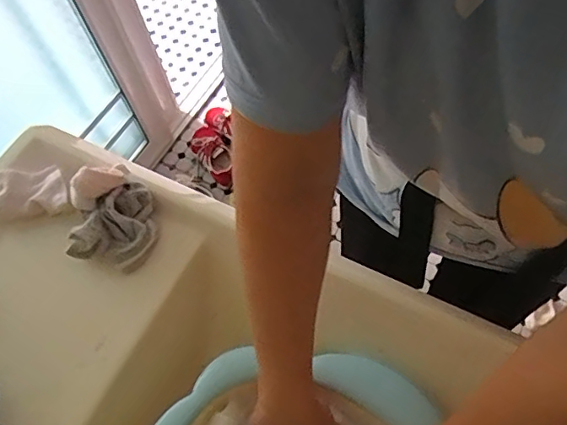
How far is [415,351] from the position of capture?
51.7 cm

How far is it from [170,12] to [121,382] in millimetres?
1773

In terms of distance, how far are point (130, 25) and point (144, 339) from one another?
3.624ft

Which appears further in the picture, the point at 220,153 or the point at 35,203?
the point at 220,153

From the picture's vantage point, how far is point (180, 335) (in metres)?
0.570

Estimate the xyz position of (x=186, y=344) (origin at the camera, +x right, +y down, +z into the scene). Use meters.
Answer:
(-0.106, 0.146, 0.578)

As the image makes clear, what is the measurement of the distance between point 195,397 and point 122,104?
1068 millimetres

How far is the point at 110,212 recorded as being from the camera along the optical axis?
54.7 centimetres

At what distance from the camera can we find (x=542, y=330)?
346mm

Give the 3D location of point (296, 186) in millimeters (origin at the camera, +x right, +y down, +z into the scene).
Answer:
(9, -17, 342)

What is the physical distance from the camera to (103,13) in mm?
1258

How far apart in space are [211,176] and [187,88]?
0.422m

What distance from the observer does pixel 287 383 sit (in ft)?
1.376

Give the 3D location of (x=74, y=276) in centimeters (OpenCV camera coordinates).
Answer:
(-22.9, 7.0, 58.3)

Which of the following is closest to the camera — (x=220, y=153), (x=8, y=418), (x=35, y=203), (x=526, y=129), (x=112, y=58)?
(x=526, y=129)

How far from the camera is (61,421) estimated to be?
498 millimetres

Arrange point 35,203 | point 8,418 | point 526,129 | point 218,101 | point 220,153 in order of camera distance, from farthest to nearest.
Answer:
point 218,101
point 220,153
point 35,203
point 8,418
point 526,129

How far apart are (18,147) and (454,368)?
21.45 inches

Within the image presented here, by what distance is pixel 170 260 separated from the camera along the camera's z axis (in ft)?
1.868

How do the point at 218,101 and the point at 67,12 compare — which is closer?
the point at 67,12

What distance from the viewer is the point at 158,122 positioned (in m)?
1.627

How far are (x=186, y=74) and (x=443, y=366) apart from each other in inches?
62.49
